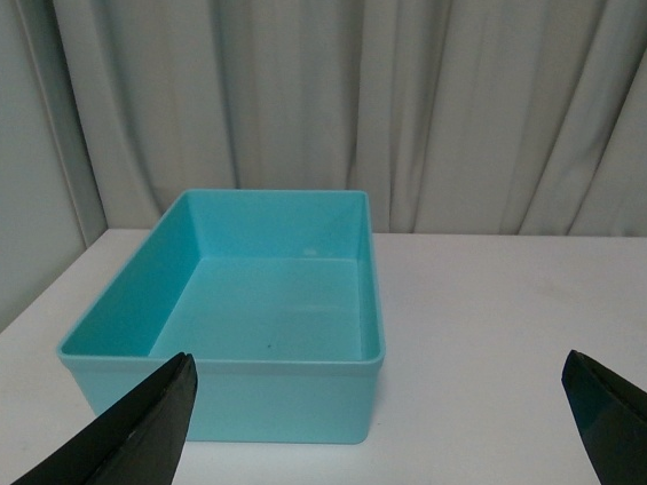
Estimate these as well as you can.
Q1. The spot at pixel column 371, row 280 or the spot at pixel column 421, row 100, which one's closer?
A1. spot at pixel column 371, row 280

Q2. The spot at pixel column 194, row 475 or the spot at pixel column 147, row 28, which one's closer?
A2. spot at pixel column 194, row 475

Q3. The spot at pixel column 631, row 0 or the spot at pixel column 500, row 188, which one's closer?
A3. spot at pixel column 631, row 0

